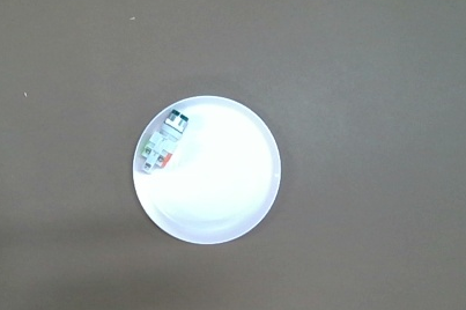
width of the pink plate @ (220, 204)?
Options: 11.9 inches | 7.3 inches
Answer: 7.3 inches
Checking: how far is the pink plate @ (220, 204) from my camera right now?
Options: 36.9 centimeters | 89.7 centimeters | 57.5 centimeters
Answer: 57.5 centimeters
